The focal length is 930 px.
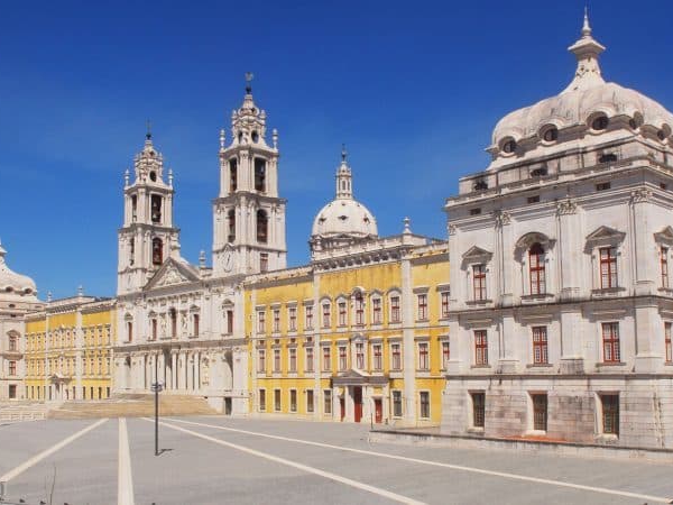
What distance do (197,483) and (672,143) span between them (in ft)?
82.4

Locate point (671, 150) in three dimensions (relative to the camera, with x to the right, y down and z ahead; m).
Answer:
(14.09, -4.27, 39.38)

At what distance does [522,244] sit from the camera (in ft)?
133

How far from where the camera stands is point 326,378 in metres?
64.4

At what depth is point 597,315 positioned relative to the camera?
37739 millimetres

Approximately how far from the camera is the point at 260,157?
77.6m

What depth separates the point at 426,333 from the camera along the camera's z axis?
2238 inches

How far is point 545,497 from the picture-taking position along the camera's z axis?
26.5m

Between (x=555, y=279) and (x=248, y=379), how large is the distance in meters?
37.6

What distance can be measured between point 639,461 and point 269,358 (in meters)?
40.0

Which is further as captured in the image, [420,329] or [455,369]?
[420,329]

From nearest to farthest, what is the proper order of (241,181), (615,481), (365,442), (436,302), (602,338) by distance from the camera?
(615,481) → (602,338) → (365,442) → (436,302) → (241,181)

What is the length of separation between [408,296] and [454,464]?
937 inches

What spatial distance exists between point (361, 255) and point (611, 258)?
999 inches

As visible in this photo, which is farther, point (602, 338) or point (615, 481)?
point (602, 338)

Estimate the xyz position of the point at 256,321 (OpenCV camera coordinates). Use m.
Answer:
(-6.17, 5.31, 71.78)

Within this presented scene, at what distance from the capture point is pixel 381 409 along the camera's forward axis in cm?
5951

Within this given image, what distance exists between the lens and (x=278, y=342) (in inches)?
2728

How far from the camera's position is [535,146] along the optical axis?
41.9 metres

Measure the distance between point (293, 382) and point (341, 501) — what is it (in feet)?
135

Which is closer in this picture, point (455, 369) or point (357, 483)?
point (357, 483)

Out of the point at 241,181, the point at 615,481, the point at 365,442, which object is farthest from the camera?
the point at 241,181

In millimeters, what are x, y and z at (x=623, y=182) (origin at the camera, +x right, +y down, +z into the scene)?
(11439, -2798, 37337)
